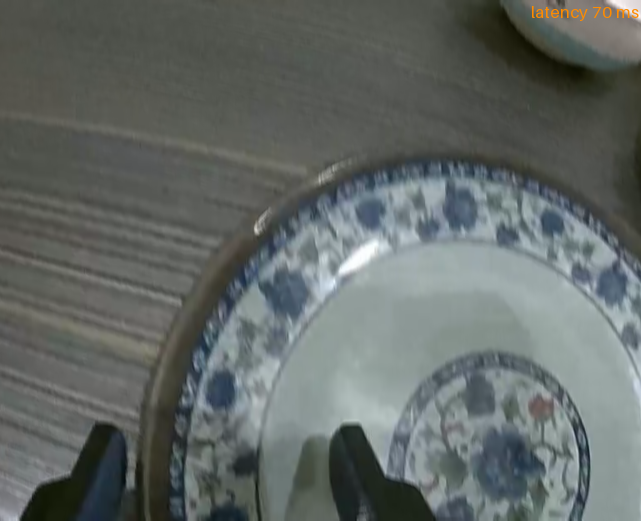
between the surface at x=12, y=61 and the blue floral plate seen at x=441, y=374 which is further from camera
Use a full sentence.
As for the surface at x=12, y=61 and the blue floral plate seen at x=441, y=374, the farther away is the surface at x=12, y=61.

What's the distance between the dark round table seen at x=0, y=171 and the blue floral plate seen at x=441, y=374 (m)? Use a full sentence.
A string stretched from the dark round table seen at x=0, y=171 to the blue floral plate seen at x=441, y=374 would measure 0.169 m.

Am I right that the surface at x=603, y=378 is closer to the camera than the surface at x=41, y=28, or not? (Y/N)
Y

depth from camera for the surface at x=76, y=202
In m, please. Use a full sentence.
In camera coordinates, the surface at x=76, y=202 has a depth of 0.163 m.

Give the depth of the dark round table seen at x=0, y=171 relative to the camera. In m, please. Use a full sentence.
Measured from the camera, the dark round table seen at x=0, y=171 is 0.164 m away.

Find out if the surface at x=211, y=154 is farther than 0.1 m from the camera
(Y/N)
Y

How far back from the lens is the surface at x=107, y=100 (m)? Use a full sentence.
The camera sees the surface at x=107, y=100 at a depth of 0.184 m.

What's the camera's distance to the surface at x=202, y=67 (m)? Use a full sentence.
By my estimate, the surface at x=202, y=67 is 0.198 m from the camera.

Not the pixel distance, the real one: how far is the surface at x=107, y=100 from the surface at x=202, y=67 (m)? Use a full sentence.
The vector from the surface at x=107, y=100 to the surface at x=202, y=67 has a length of 0.041 m.

